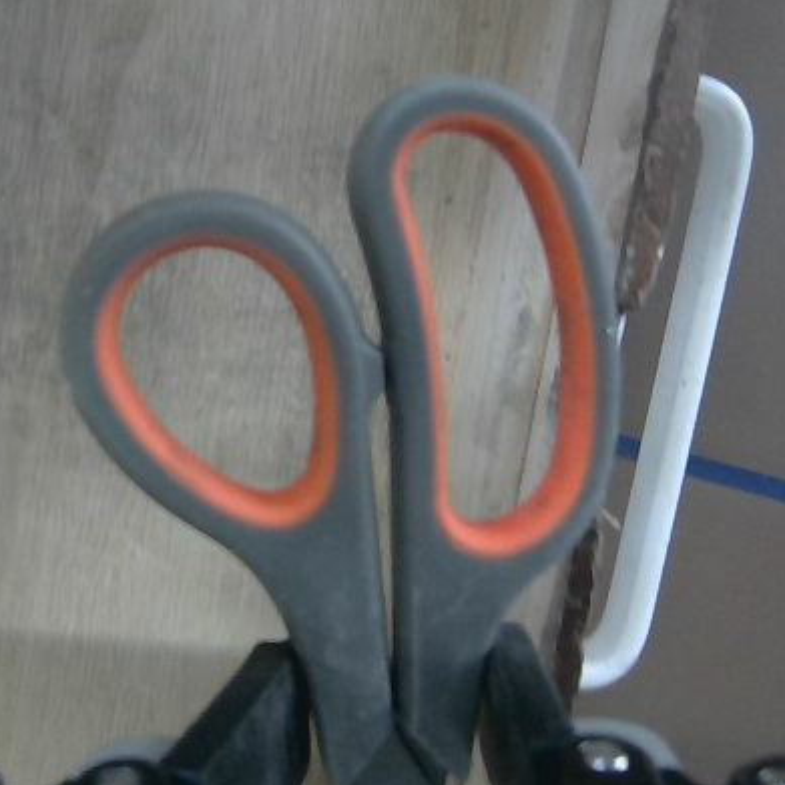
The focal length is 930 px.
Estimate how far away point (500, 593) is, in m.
0.142
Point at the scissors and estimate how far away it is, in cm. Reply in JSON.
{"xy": [394, 715], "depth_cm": 14.4}
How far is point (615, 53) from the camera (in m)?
0.224
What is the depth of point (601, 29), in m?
0.230
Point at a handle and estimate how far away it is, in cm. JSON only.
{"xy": [460, 571], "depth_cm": 14.0}
